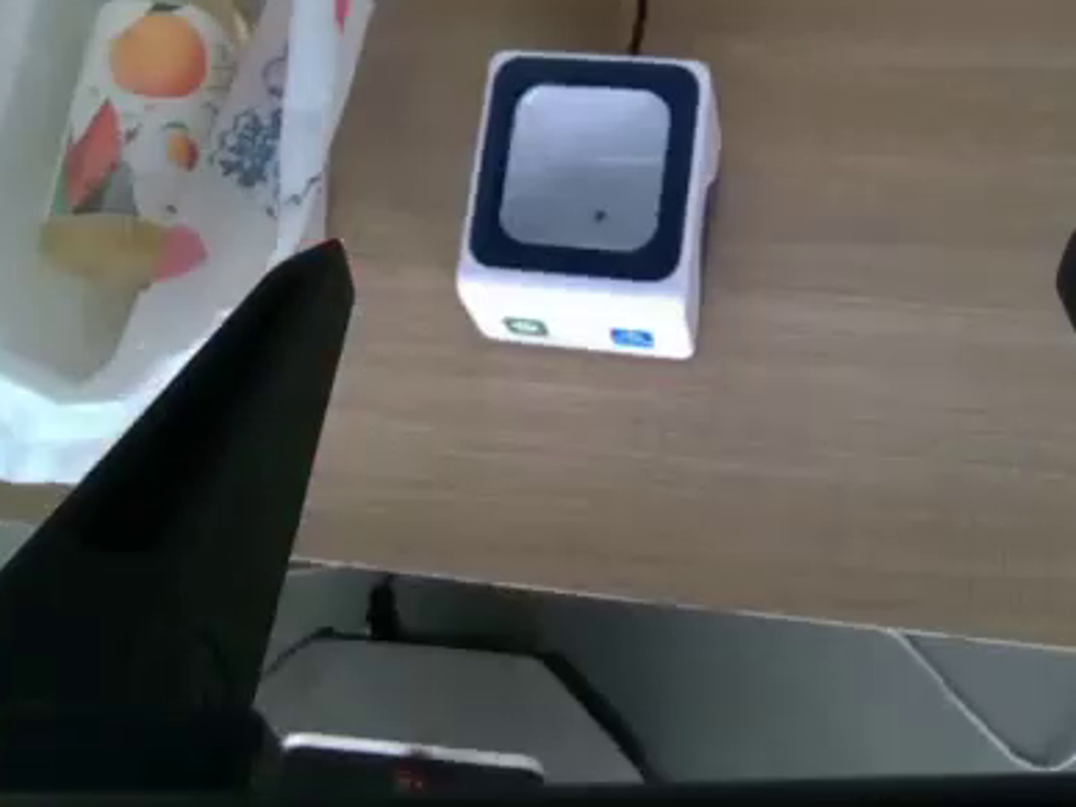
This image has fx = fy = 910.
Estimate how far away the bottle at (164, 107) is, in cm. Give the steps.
True size ≈ 6.1 cm
Edges: (75, 86), (215, 119)
Apparent size = √((215 - 75)² + (119 - 86)²) = 144 px
Depth = focal length · true size / apparent size = 910 · 6.1 / 144 = 38.5 cm
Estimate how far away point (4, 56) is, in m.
0.37
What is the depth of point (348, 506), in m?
0.39
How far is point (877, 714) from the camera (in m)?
1.00
